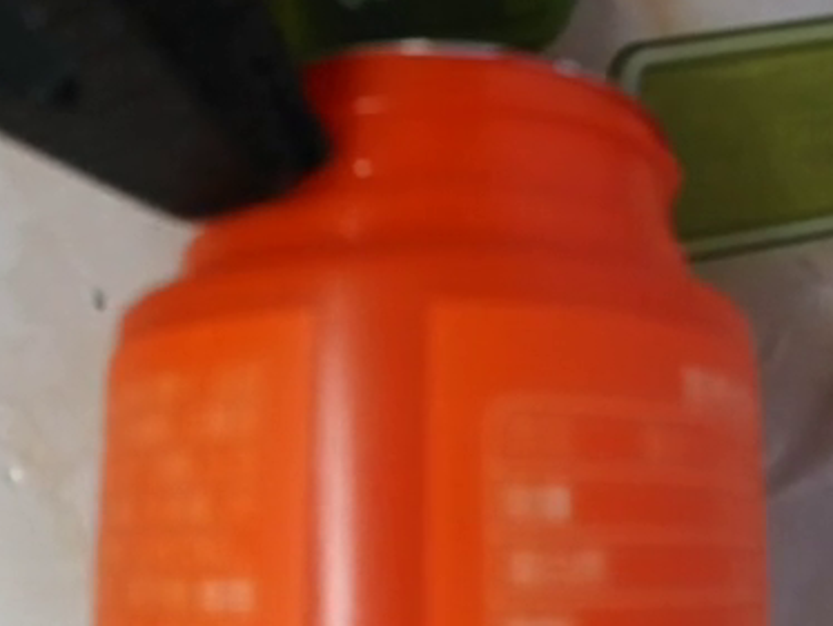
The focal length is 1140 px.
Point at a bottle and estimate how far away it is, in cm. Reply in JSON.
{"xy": [433, 473], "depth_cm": 6.4}
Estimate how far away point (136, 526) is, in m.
0.07
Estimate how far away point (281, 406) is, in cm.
6.7
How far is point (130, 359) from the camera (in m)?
0.08
